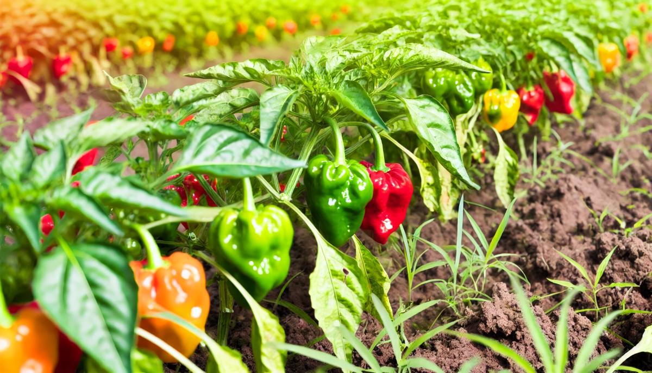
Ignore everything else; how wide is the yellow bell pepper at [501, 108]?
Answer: 5.3 centimeters or so.
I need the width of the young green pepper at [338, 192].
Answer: 6.0 centimeters wide.
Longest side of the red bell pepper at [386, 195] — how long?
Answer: Probably 10.8 centimeters.
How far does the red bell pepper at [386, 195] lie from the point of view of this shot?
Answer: I'd estimate 87.0 centimeters.
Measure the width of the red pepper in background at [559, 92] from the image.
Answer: I'd put it at 6.0 centimeters.
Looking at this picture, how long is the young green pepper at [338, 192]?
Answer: It's about 11.5 centimeters long.
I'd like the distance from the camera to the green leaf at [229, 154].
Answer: Roughly 68.8 centimeters.
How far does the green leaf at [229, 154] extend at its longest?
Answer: 9.2 centimeters, roughly.
